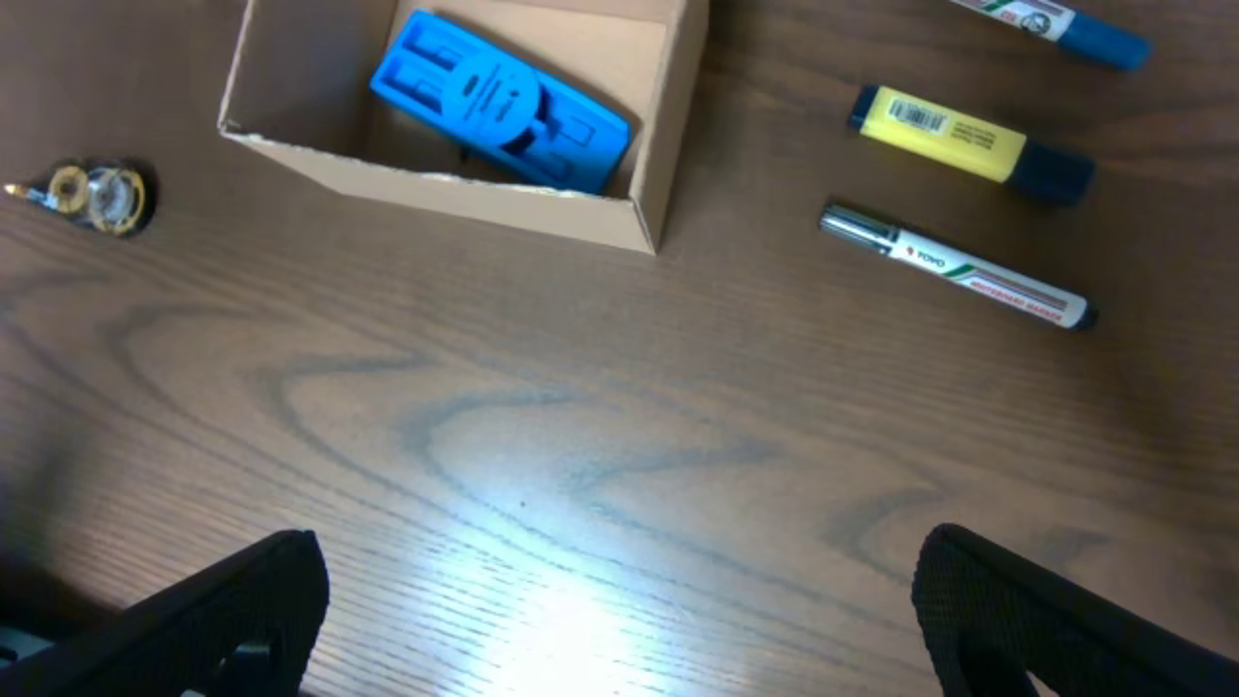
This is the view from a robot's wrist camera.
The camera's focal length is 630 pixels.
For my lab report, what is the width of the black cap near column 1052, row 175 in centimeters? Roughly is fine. The estimated width of the black cap near column 1052, row 175 is 2cm.
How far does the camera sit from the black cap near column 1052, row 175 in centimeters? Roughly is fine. In camera coordinates, the black cap near column 1052, row 175 has a depth of 30cm.
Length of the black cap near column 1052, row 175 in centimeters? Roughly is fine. The maximum extent of the black cap near column 1052, row 175 is roughly 3cm.
